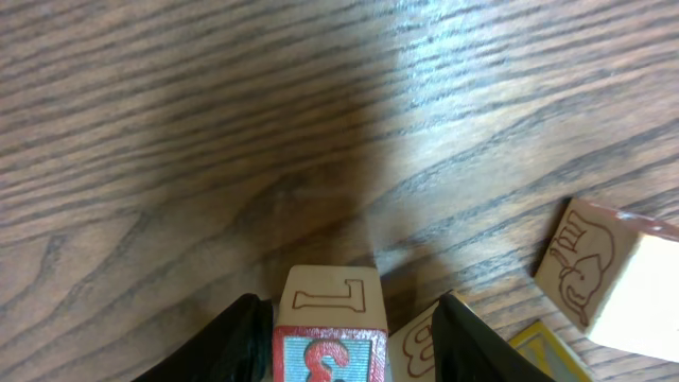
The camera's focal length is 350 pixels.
- Which way — left or right — should the gripper slide to avoid the cube located at [607, 277]?
= left
- If the camera stays put, does the reddish drawing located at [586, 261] need to go right or left to end up horizontally centred?
= left
